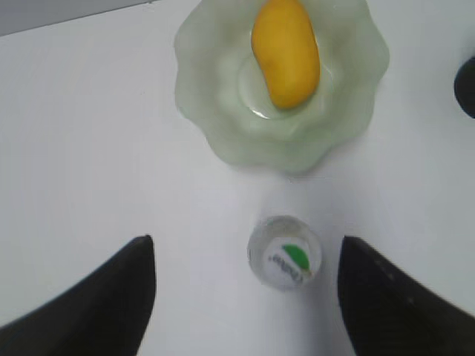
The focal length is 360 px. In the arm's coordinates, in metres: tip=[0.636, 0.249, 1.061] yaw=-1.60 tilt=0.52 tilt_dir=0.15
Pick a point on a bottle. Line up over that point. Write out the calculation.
Bottle: at (284, 250)
Where the gripper would land: (259, 239)
Gap right in the picture ≈ 0.016 m
Gap up in the picture ≈ -0.006 m
Picture right, in the arm's axes = (cos(yaw), sin(yaw)) = (cos(-1.60), sin(-1.60)) = (-0.029, -1.000)
Picture up, in the arm's axes = (-sin(yaw), cos(yaw)) = (1.000, -0.029)
Move = gap right × picture right + gap up × picture up = 0.016 × (-0.029, -1.000) + (-0.006) × (1.000, -0.029) = (-0.006, -0.016) m
New position = tip + move = (0.636, 0.249) + (-0.006, -0.016) = (0.630, 0.233) m
Distance to move = √((-0.006)² + (-0.016)²) = 0.017 m
Lined up before the move (within 0.02 m)? 0.017 < 0.02, so yes
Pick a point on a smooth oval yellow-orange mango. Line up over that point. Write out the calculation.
Smooth oval yellow-orange mango: at (284, 44)
Where the gripper would land: (259, 239)
Gap right in the picture ≈ 0.020 m
Gap up in the picture ≈ 0.182 m
Picture right, in the arm's axes = (cos(yaw), sin(yaw)) = (cos(-1.60), sin(-1.60)) = (-0.029, -1.000)
Picture up, in the arm's axes = (-sin(yaw), cos(yaw)) = (1.000, -0.029)
Move = gap right × picture right + gap up × picture up = 0.020 × (-0.029, -1.000) + 0.182 × (1.000, -0.029) = (0.181, -0.025) m
New position = tip + move = (0.636, 0.249) + (0.181, -0.025) = (0.817, 0.224) m
Distance to move = √(0.181² + (-0.025)²) = 0.183 m
Lined up before the move (within 0.02 m)? 0.183 ≥ 0.02, so no
